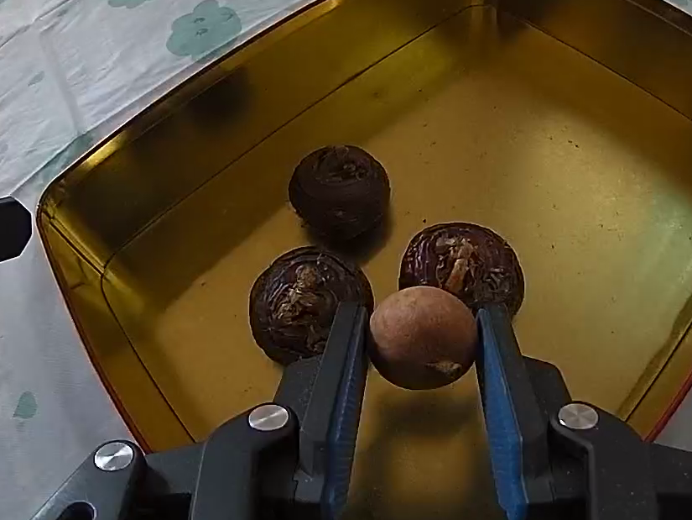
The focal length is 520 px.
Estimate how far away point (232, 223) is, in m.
0.19
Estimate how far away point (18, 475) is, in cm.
12.4
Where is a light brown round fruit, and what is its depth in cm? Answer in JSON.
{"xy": [424, 337], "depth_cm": 10.2}
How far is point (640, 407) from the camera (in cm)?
14.1
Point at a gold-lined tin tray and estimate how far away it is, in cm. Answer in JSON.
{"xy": [591, 12], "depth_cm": 21.7}
